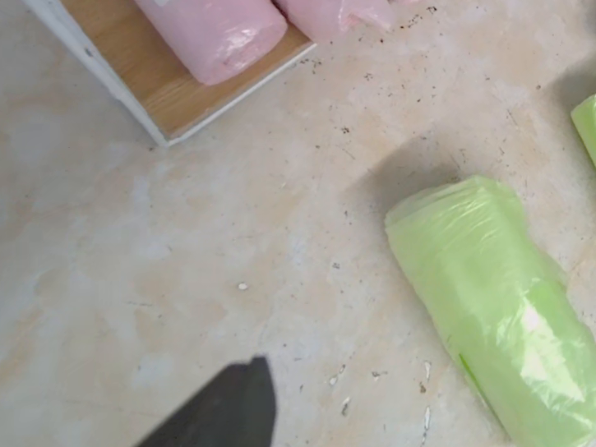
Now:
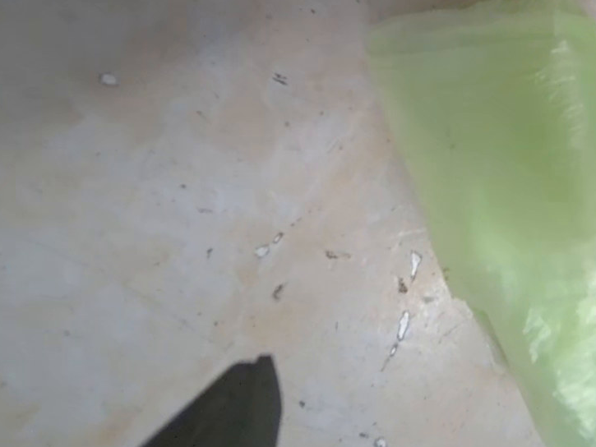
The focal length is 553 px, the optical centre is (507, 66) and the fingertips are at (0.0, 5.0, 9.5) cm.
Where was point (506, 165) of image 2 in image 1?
[466, 248]
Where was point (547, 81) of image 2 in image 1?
[477, 205]
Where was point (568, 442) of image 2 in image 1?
[537, 414]
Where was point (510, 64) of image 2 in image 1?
[457, 203]
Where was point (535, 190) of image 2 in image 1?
[481, 255]
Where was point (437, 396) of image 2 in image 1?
out of view
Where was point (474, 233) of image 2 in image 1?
[457, 292]
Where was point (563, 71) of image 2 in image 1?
[484, 199]
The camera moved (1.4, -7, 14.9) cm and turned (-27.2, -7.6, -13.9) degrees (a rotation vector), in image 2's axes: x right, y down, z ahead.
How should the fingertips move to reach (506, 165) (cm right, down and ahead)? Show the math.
In image 1: (466, 248)
Lens distortion: small, but non-square pixels can throw off triangulation
Depth by eye ≈ 12.3 cm
Right of the camera = (x − centre x) × depth ÷ focal length = (506 − 507) × 12.3 ÷ 553 = 0.0 cm
Down from the camera = (y − centre y) × depth ÷ focal length = (165 − 66) × 12.3 ÷ 553 = 2.2 cm
From the fingertips = (right, down, depth) − fingertips = (0.0, 2.2, 12.3) − (0.0, 5.0, 9.5) = (0.0, -2.8, 2.8) cm
Between the fingers? no
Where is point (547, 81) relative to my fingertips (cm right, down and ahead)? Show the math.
In image 1: (477, 205)
Lens distortion: small, but non-square pixels can throw off triangulation
Depth by eye ≈ 12.4 cm
Right of the camera = (x − centre x) × depth ÷ focal length = (547 − 507) × 12.4 ÷ 553 = 0.9 cm
Down from the camera = (y − centre y) × depth ÷ focal length = (81 − 66) × 12.4 ÷ 553 = 0.3 cm
From the fingertips = (right, down, depth) − fingertips = (0.9, 0.3, 12.4) − (0.0, 5.0, 9.5) = (0.9, -4.7, 2.9) cm
Between the fingers? no
